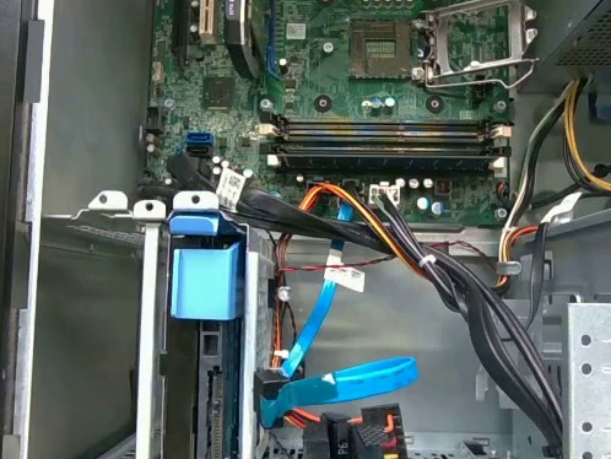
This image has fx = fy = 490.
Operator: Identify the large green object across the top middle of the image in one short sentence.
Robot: It is a computer motherboard.
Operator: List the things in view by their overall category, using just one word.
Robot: Electronics
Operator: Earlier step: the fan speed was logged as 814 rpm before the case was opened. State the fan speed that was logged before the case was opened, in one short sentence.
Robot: The logged fan speed was 814 rpm.
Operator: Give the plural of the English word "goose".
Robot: Geese
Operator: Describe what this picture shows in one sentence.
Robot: It shows the inside of an open computer case, with a green circuit board at the top and bundles of cables running across the metal chassis.
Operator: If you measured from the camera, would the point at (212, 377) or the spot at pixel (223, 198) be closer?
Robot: point at (212, 377)
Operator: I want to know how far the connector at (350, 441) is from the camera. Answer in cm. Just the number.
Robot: 15.0
